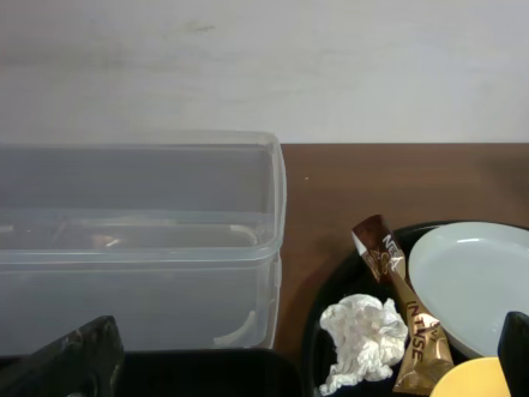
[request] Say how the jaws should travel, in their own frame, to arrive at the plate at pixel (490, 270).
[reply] Right 17.1 cm, down 15.8 cm, forward 23.8 cm
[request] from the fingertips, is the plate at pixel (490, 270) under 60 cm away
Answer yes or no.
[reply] Yes
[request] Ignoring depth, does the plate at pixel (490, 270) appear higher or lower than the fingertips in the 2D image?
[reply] Higher
